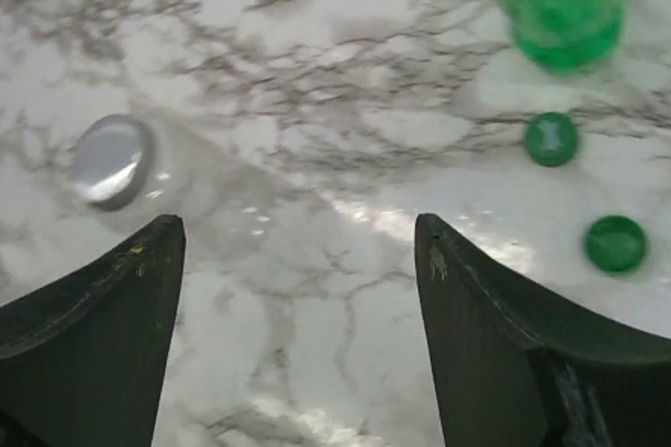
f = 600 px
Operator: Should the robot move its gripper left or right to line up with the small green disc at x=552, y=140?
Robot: right
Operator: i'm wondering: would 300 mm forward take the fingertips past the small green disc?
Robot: yes
